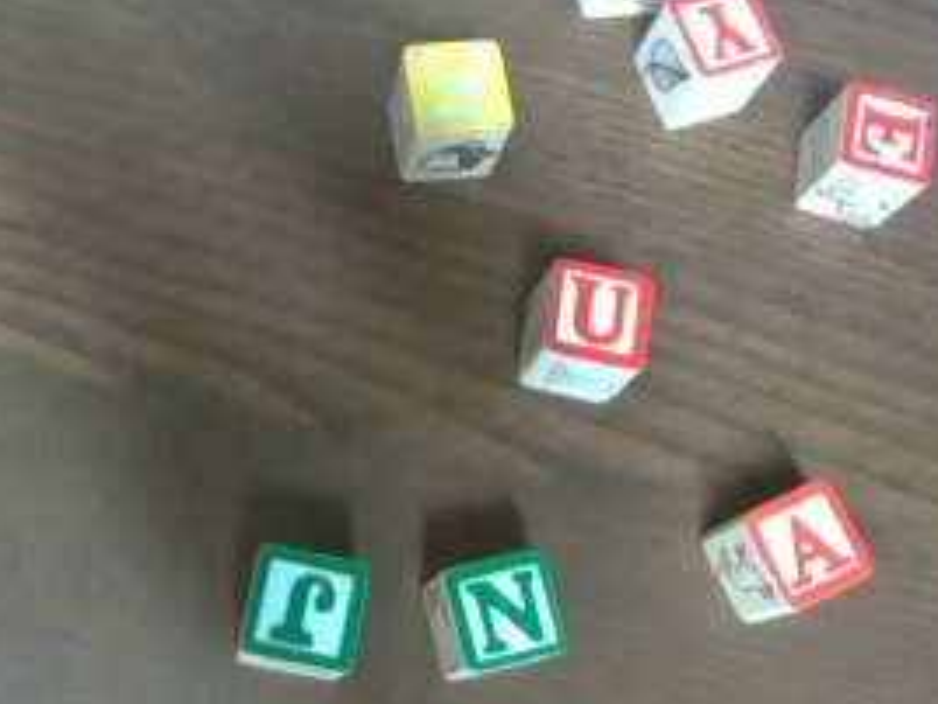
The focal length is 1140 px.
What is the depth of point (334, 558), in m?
0.307
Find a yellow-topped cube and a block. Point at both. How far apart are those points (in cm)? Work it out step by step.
Yellow-topped cube: pixel (449, 110), depth ≈ 34.6 cm
Block: pixel (785, 555), depth ≈ 32.0 cm
Gap across the image ≈ 16.3 cm
Depth gap = 34.6 - 32.0 = 2.6 cm
Total distance = sqrt(gap across the image^2 + depth gap^2) = sqrt(16.3^2 + 2.6^2) = 16.5 cm
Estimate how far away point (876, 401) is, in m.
0.368
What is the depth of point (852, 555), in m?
0.322
